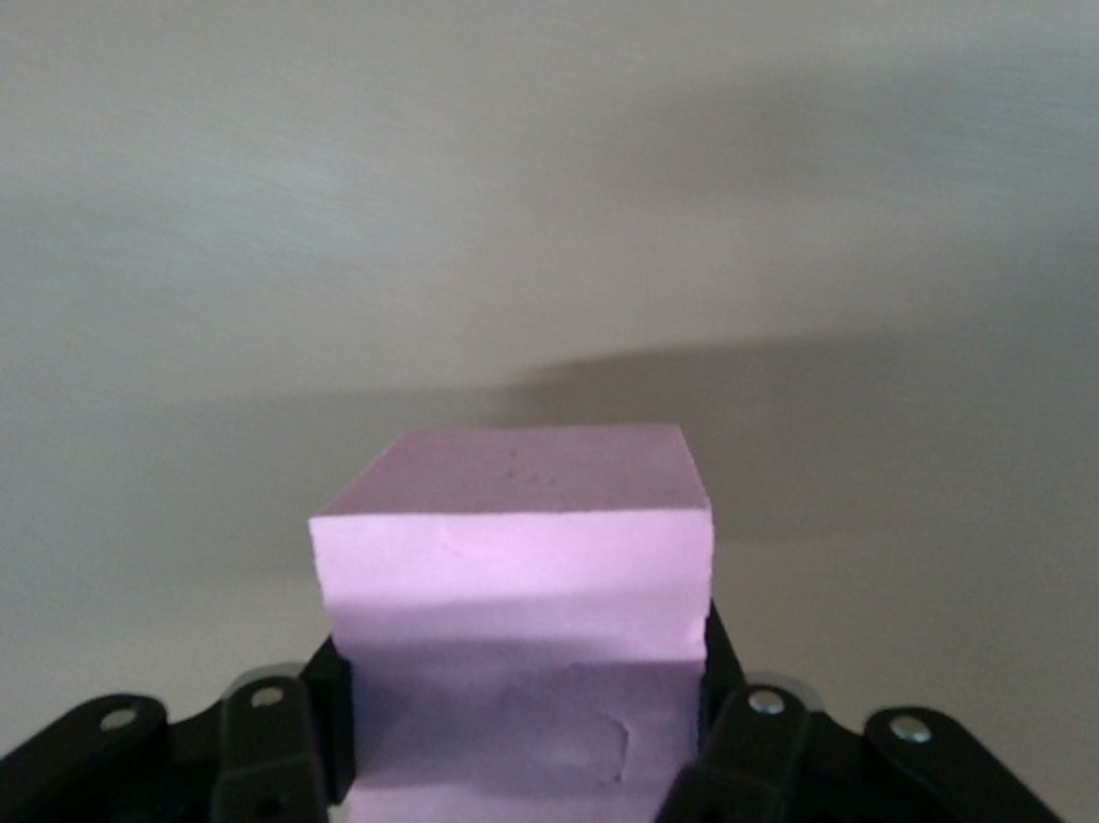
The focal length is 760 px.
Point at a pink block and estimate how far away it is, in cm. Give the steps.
Pixel: (515, 573)
Opposite edges: (333, 631), (703, 622)
Span in pixels = √((703 − 333)² + (631 − 622)²) = 370 px
Actual span ≈ 5.8 cm
Distance from the camera = focal length × actual span / span in pixels = 760 × 5.8 / 370 = 11.9 cm
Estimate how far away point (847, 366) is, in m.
0.226
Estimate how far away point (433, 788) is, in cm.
12.1
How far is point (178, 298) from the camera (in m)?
0.228
